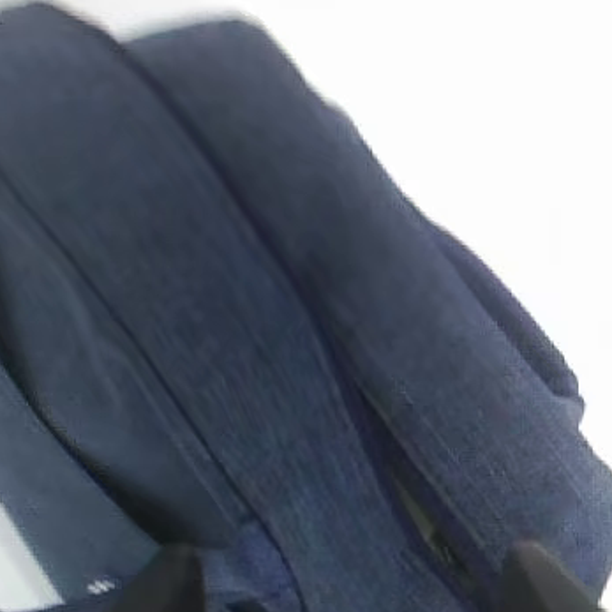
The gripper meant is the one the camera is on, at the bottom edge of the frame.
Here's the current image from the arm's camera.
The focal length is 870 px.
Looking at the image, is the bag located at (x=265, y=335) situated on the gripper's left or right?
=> left
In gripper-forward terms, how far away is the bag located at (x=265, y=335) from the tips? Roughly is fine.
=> about 10 cm
